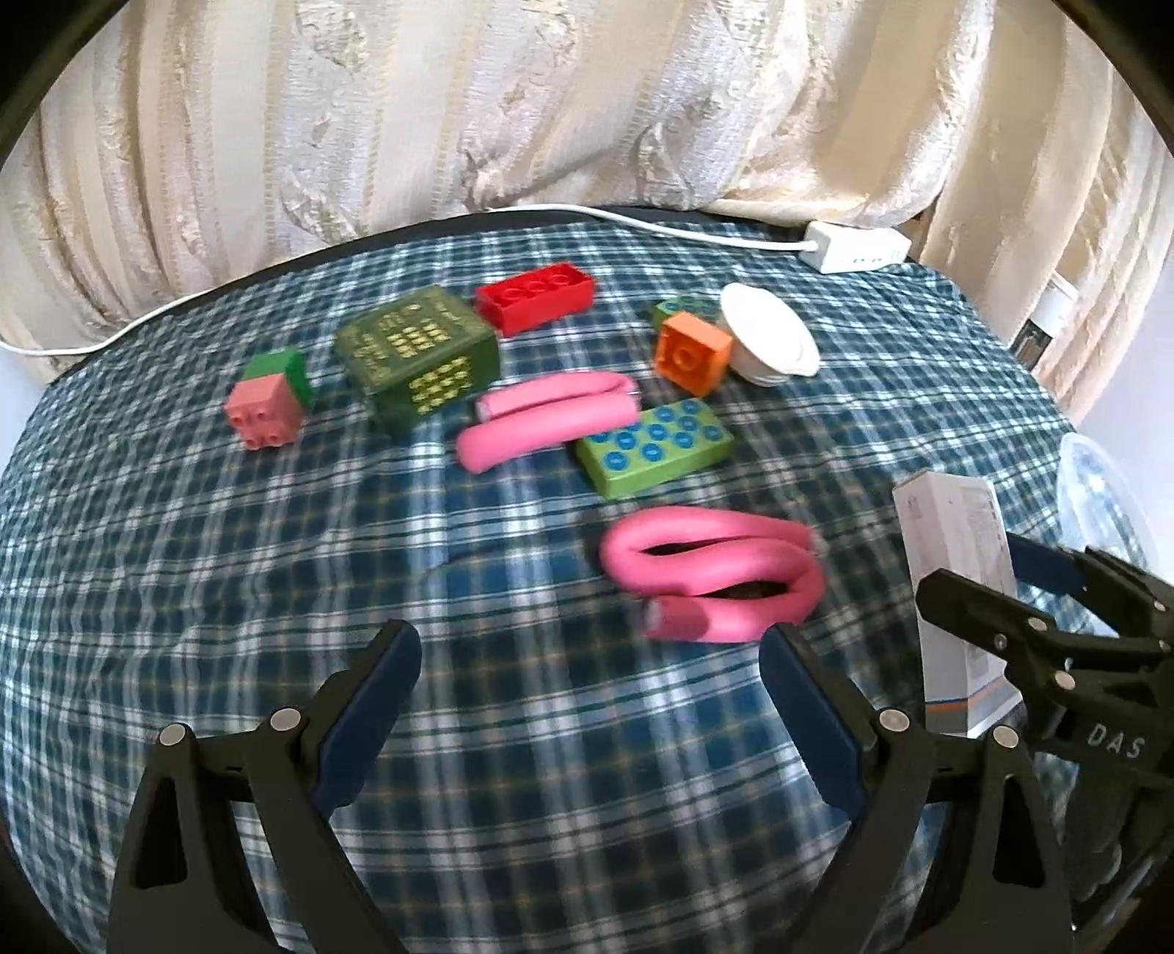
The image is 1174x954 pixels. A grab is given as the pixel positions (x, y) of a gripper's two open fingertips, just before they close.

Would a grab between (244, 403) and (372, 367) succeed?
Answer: No

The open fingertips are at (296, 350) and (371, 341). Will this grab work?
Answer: No

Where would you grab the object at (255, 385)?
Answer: [[237, 466], [313, 363]]

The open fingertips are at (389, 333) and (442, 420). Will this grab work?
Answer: Yes

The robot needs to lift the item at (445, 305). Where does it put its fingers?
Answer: [[362, 434], [510, 362]]

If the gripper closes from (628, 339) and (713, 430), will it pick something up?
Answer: No

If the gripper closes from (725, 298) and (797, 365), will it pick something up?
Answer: No

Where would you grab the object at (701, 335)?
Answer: [[704, 317], [785, 404]]

